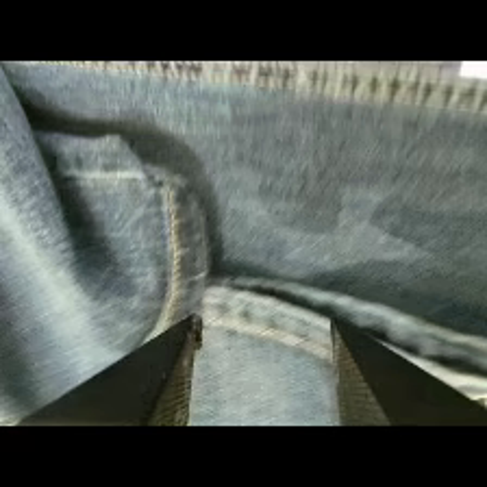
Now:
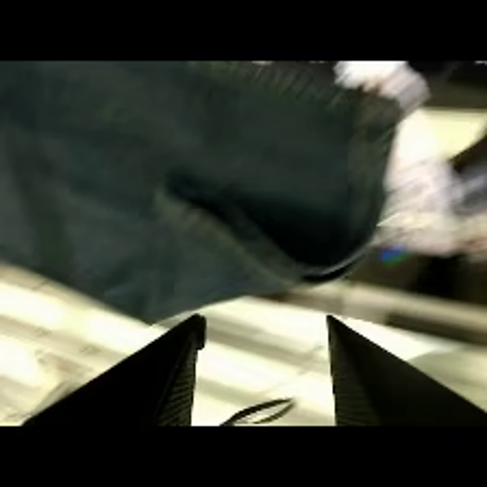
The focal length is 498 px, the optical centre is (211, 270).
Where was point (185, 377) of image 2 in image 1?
on the gripper
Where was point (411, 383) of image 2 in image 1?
on the gripper
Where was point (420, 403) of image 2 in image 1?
on the gripper
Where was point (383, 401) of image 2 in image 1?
on the gripper
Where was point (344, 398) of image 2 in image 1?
on the gripper
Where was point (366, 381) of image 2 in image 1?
on the gripper
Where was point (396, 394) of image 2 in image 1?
on the gripper
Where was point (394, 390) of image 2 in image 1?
on the gripper
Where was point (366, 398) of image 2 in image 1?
on the gripper
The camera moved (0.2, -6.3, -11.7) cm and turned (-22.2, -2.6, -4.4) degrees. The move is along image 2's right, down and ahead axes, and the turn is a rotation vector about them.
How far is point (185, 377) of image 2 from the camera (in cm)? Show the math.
Same point in image 1: it moves with the camera, so can't triangulate
Estimated depth: about 14.3 cm
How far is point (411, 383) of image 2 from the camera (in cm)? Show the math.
Same point in image 1: it moves with the camera, so can't triangulate
Estimated depth: about 11.4 cm
